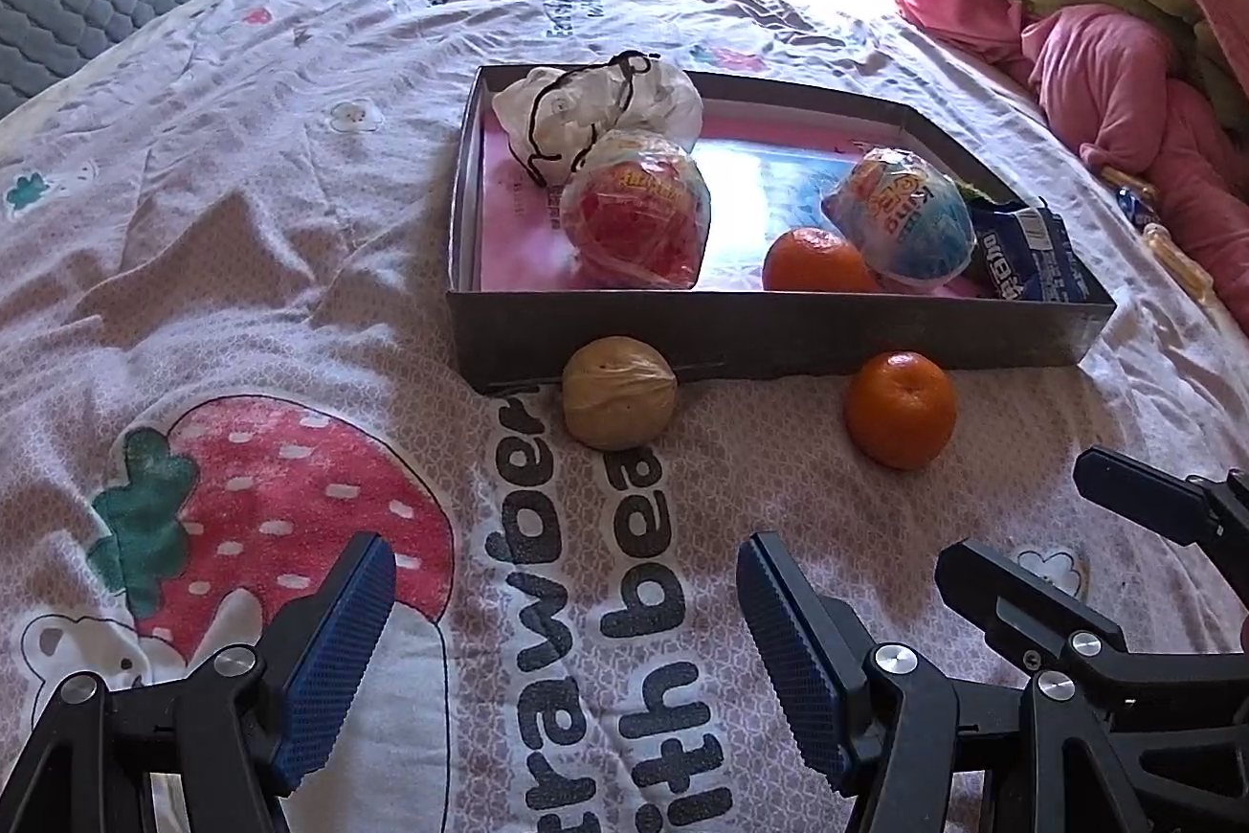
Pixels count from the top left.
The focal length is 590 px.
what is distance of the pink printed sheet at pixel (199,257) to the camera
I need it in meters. 0.22 m.
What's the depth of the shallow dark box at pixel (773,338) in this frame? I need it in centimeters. 18 cm.
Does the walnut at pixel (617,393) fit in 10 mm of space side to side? No.
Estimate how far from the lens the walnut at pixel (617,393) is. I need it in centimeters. 16 cm.
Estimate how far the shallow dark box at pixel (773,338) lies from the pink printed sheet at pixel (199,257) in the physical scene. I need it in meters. 0.23 m.
